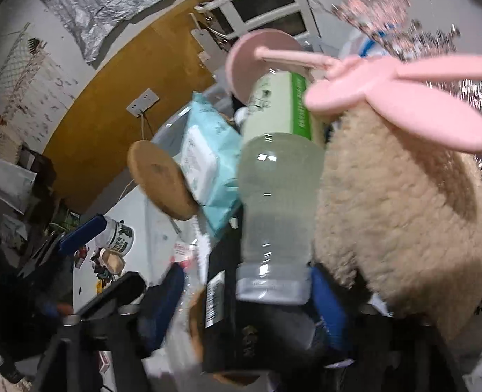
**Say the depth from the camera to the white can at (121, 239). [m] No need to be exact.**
It's roughly 0.49 meters from the lens.

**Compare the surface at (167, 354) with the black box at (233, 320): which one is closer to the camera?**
Closer: the black box at (233, 320)

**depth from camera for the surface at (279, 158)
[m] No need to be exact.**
About 0.13 meters from the camera.

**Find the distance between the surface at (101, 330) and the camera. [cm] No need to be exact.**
6 centimeters from the camera.

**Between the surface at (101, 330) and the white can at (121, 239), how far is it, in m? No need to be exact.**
0.51 meters or so.

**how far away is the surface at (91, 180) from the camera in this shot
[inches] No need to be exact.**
Looks like 47 inches.

